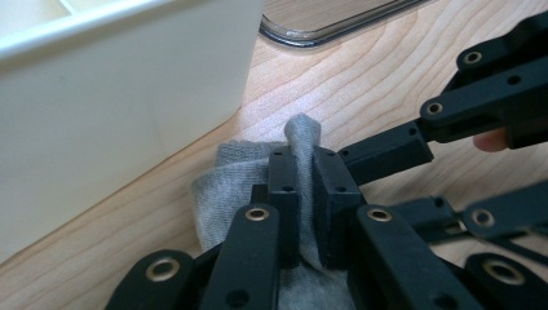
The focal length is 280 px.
What's the z-distance of the spot at pixel (332,244) from the camera? [inches] Reply in plain English. Roughly 3.2 inches.
Depth-wise, the grey cloth at (222,185) or the spot at pixel (246,151): which comes first? Reply in plain English. the grey cloth at (222,185)
Camera-to-spot at pixel (379,243) range? [inches] Reply in plain English. It's about 2.4 inches away.
Between the spot at pixel (284,261) and the spot at pixel (215,229), how much farther out is the latter? [inches] Reply in plain English. About 1.7 inches further away.
Does the camera see the spot at pixel (261,249) from a shorter distance than the spot at pixel (312,246)? Reply YES or NO. YES
Give an estimate of the distance between the spot at pixel (246,151) and the spot at pixel (379,243). [inches] Reply in plain English. Close to 4.9 inches.
